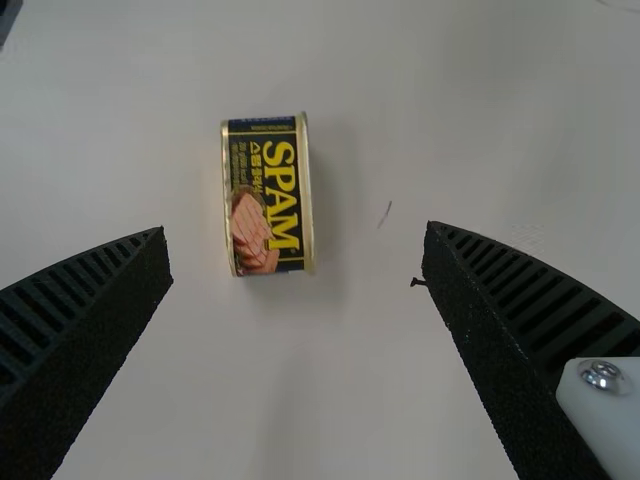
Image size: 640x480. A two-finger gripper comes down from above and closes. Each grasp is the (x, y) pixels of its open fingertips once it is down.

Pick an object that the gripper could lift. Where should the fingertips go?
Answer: [[209, 203], [323, 198]]

